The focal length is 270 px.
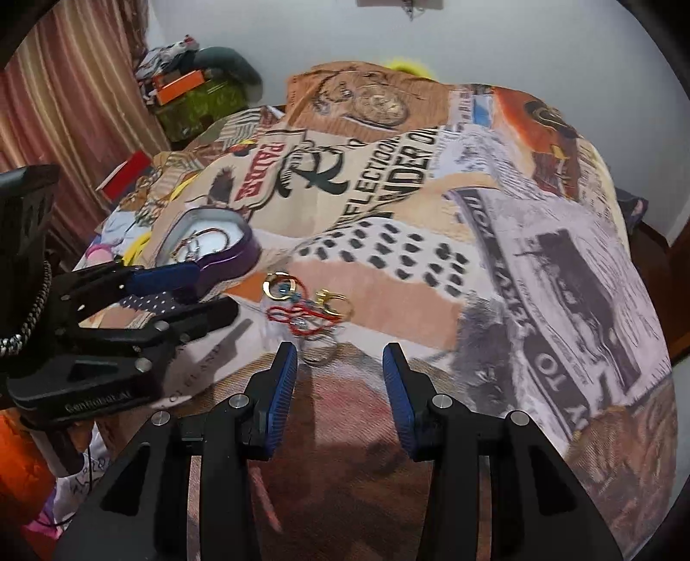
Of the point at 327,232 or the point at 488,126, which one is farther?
the point at 488,126

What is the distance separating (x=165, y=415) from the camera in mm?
65

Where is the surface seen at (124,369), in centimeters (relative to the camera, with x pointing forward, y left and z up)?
(7.6, 8.3, -3.3)

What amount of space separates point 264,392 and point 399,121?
582 millimetres

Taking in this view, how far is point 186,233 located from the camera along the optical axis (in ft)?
0.82

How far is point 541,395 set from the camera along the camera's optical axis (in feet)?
0.36

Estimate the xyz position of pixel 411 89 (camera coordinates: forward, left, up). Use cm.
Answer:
(53.1, -19.3, 50.6)

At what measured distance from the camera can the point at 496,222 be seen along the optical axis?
19.4cm

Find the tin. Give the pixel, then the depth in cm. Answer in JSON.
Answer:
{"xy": [233, 259], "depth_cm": 22.1}

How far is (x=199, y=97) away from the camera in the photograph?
3.577 feet

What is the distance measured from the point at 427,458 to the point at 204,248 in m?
0.24

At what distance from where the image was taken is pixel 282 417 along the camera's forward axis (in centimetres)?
8.4

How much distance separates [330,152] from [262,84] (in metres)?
1.57

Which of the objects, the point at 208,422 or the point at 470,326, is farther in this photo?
the point at 470,326

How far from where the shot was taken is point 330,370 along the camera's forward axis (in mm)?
137

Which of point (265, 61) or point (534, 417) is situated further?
point (265, 61)

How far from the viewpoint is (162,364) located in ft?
0.31

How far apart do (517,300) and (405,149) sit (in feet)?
0.79
